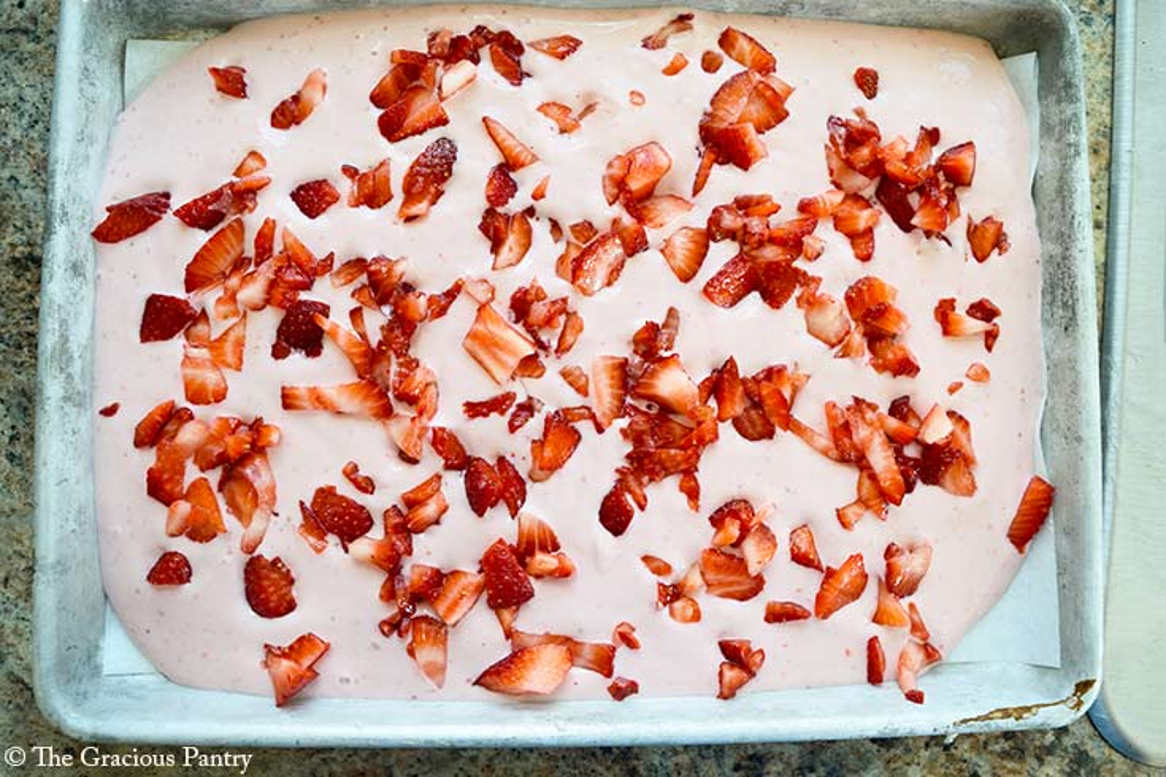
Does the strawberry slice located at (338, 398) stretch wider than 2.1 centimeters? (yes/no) No.
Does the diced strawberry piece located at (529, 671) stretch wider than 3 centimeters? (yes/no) No.
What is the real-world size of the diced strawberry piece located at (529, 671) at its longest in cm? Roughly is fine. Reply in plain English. The span of the diced strawberry piece located at (529, 671) along its longest direction is 3 centimeters.
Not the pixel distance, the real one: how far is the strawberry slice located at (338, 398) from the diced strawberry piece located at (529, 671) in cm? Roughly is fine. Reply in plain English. The real-world distance between the strawberry slice located at (338, 398) and the diced strawberry piece located at (529, 671) is approximately 11 centimeters.
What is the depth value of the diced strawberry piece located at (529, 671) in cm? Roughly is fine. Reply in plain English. In camera coordinates, the diced strawberry piece located at (529, 671) has a depth of 56 centimeters.
